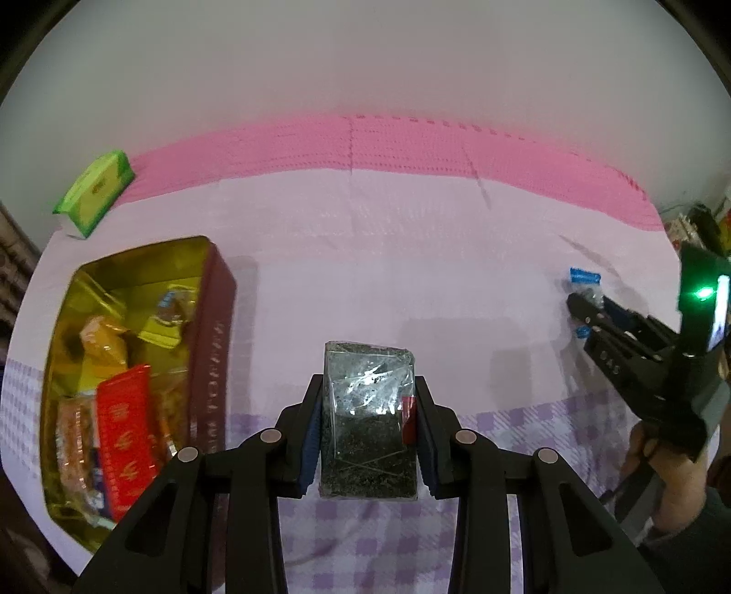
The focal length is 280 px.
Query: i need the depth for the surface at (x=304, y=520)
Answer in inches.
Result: I'd say 5.2 inches.
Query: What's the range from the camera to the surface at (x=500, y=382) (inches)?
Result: Roughly 7.0 inches.
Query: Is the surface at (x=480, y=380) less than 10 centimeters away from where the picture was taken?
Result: No
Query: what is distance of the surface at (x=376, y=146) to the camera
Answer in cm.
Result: About 30.8 centimeters from the camera.
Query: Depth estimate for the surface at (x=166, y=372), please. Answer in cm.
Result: 16.7 centimeters.
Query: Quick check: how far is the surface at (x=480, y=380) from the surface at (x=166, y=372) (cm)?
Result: ~22.8 centimeters
